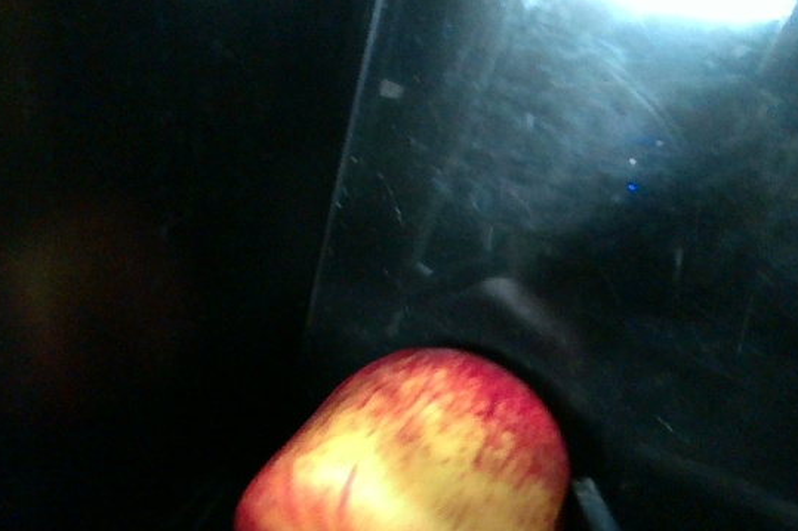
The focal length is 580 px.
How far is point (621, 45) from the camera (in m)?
0.131
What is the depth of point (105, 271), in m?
0.105
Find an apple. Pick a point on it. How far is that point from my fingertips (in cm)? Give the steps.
Where the fingertips would meet: at (403, 493), depth ≈ 16.4 cm
Apple: at (407, 511), depth ≈ 11.0 cm
Ahead = object depth − fingertip depth = 11.0 − 16.4 = -5.4 cm
Right of the fingertips ≈ 0.4 cm
Down from the fingertips ≈ -1.7 cm
Straight-line distance = √(ahead² + right² + down²) = √((-5.4)² + 0.4² + (-1.7)²) = 5.7 cm
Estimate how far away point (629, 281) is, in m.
0.144
